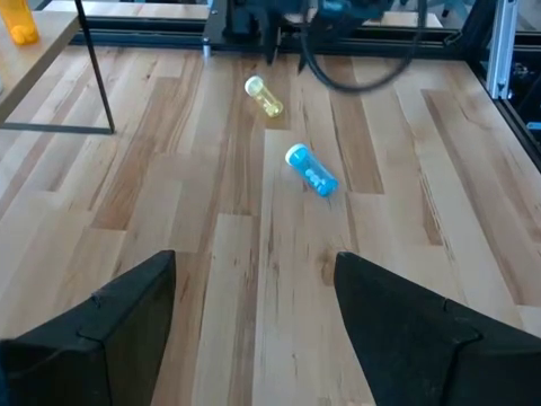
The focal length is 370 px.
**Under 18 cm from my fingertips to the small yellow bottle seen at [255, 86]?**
nope

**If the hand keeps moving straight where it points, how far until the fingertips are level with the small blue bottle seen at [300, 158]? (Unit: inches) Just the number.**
12.0

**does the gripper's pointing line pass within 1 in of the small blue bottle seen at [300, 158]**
nope

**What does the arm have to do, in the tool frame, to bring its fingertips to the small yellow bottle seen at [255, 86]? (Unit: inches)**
right 1.0, up 1.5, forward 16.9

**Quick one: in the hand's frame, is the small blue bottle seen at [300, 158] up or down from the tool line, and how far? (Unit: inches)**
down 1.3

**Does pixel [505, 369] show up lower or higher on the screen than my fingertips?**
lower

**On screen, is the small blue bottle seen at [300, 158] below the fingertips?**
nope

